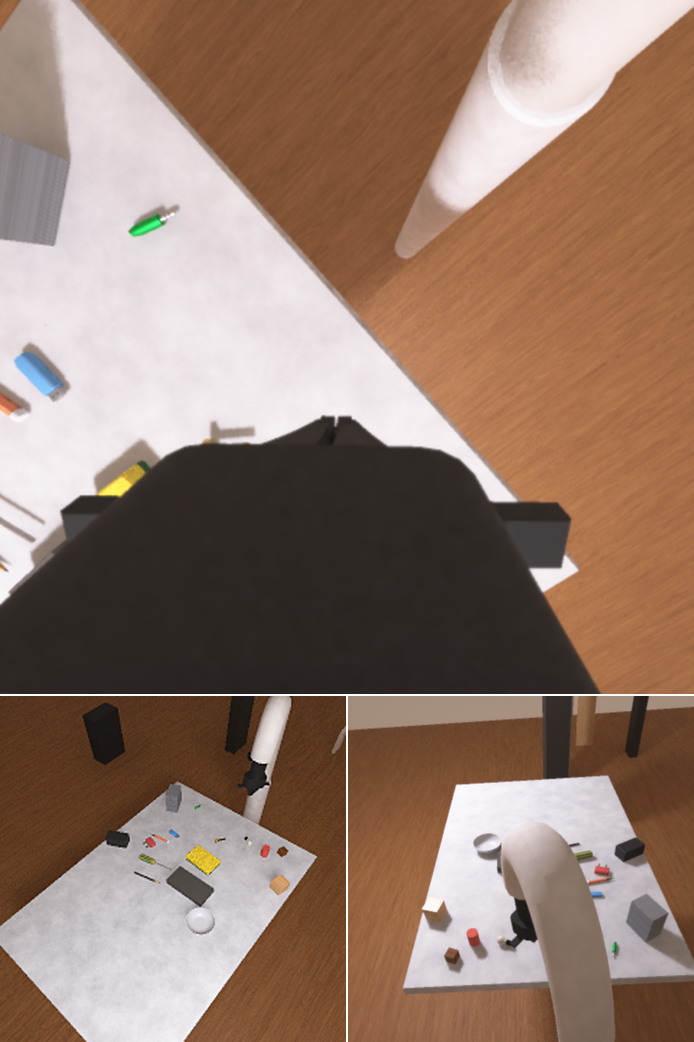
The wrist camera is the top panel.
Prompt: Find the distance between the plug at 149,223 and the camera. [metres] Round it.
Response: 0.25 metres.

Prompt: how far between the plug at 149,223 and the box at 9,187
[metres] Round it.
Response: The distance is about 0.09 metres.

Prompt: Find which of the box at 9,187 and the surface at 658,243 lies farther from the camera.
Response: The surface at 658,243.

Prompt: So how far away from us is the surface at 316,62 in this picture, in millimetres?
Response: 1038 millimetres from the camera.

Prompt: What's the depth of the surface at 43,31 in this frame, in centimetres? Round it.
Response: I'd estimate 24 centimetres.

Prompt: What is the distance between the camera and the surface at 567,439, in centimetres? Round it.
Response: Roughly 122 centimetres from the viewpoint.

